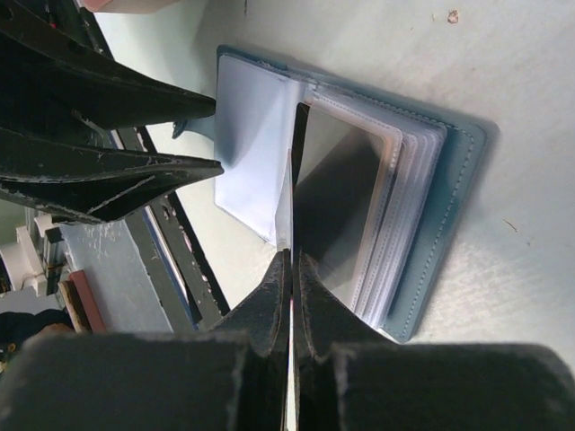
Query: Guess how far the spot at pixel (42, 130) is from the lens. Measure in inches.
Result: about 8.0 in
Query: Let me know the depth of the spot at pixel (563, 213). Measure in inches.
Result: about 4.7 in
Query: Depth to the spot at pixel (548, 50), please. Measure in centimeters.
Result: about 11.1 cm
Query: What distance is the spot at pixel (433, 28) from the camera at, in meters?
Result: about 0.134 m
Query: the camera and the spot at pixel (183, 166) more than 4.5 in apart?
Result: yes
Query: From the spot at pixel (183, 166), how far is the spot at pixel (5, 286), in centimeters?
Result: about 98.4 cm
